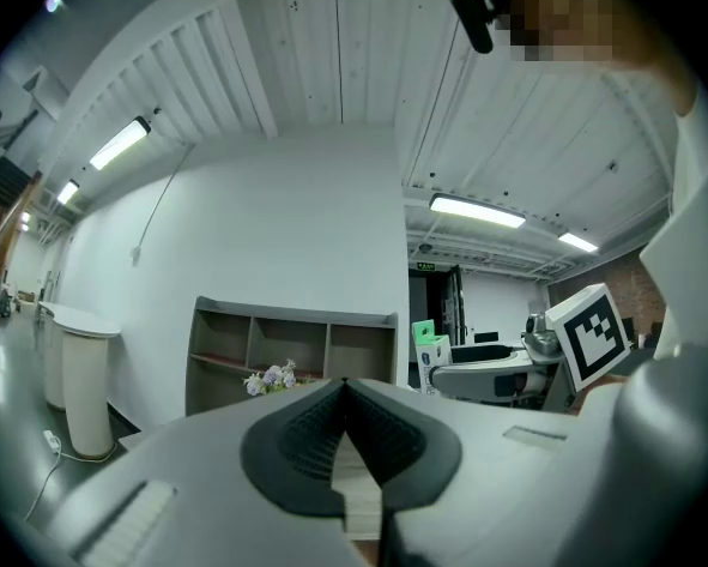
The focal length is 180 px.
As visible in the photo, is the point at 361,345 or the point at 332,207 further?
the point at 332,207

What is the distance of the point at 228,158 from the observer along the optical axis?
1081mm

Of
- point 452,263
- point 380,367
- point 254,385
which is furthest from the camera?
point 452,263

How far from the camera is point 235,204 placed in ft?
3.09

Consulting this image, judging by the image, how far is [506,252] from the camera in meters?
2.66

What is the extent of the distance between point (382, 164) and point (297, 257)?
0.82 metres

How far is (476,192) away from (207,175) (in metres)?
2.70

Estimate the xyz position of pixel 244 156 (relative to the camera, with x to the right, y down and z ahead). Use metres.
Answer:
(-0.811, -0.979, 1.081)

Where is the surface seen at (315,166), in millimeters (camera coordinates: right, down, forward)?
(-238, -761, 1039)

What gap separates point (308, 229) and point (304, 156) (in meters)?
0.62

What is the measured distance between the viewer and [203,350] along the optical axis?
0.65 m

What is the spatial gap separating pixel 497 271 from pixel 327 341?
4.10 m

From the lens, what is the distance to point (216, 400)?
0.61m

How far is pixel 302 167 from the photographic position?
3.394ft

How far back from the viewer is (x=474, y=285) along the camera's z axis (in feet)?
11.38

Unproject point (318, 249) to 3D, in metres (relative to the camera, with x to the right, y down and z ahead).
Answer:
(-0.174, -0.164, 0.861)

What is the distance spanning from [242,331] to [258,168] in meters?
1.08

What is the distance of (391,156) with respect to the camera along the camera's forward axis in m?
1.10

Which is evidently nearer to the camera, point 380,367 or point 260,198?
point 380,367

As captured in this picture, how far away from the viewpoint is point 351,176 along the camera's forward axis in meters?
1.02

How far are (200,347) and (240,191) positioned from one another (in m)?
0.95

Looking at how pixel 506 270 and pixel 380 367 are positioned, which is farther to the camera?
pixel 506 270

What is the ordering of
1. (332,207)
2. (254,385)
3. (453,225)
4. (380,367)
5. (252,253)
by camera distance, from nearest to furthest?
(254,385) → (380,367) → (252,253) → (332,207) → (453,225)
